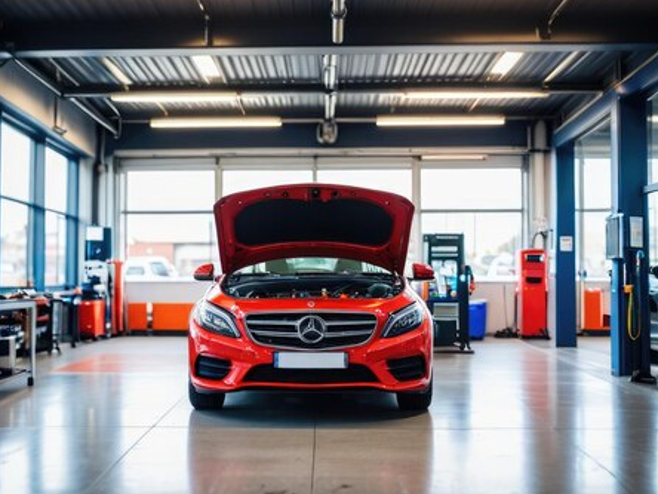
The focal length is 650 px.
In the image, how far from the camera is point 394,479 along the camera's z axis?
3242 mm

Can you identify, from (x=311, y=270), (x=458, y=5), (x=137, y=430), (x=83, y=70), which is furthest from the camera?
(x=83, y=70)

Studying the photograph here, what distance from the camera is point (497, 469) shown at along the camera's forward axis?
3.45m

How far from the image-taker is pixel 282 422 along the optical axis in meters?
4.56

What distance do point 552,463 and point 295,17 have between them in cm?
531

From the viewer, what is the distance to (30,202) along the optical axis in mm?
9998

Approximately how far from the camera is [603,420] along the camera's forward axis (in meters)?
4.68

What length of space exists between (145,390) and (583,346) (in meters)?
6.96

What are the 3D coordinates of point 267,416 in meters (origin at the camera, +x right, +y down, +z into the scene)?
(-0.45, 1.23, 4.74)

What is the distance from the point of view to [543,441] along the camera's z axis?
160 inches

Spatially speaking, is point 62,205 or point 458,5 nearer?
point 458,5

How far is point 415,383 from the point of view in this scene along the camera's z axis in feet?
15.0

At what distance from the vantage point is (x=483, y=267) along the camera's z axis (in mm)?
12323

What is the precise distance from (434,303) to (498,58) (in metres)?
3.57

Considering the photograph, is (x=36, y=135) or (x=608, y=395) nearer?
(x=608, y=395)

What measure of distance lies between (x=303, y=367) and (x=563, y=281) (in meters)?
6.96

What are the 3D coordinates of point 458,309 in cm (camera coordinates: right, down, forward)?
(192, 92, 962)

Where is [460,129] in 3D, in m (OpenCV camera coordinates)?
(2.48, -2.21, 12.14)

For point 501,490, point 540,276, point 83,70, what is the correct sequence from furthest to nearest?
point 540,276 → point 83,70 → point 501,490

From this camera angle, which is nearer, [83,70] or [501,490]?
[501,490]

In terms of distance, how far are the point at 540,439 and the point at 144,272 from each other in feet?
32.2

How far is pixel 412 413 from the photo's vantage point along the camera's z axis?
485cm

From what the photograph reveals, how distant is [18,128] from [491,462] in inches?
344
